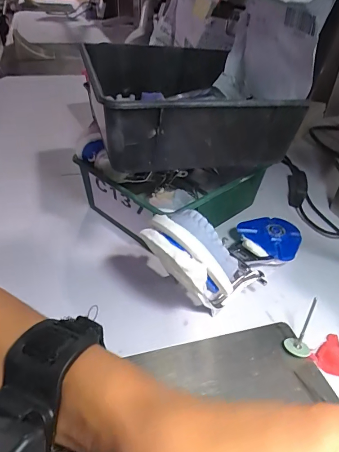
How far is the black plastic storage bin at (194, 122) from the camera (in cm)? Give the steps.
Edges: (91, 112), (308, 101)
Actual size ~ 20.1 cm
Size in pixels = sqrt((308 - 91)**2 + (112 - 101)**2) = 217 px
Focal length ~ 360 px
Depth = focal length * actual size / size in pixels = 360 * 20.1 / 217 = 33.3 cm
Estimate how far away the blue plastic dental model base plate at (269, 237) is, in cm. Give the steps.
Edges: (236, 230), (301, 241)
Actual size ~ 6.6 cm
Size in pixels = sqrt((301 - 236)**2 + (241 - 230)**2) = 66 px
Depth = focal length * actual size / size in pixels = 360 * 6.6 / 66 = 36.0 cm
